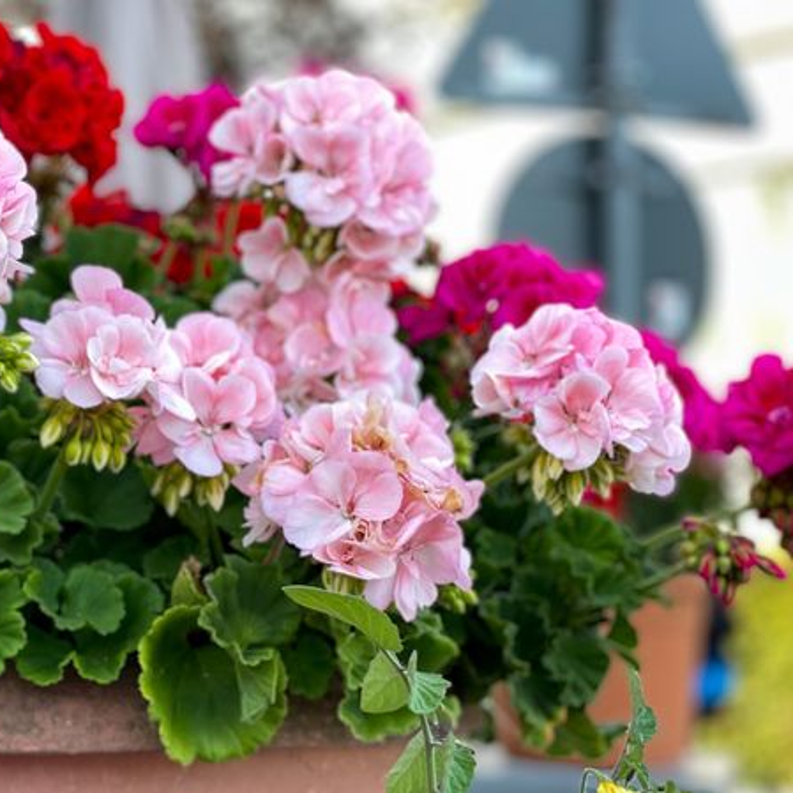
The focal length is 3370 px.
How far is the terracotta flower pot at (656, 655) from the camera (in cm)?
334.6
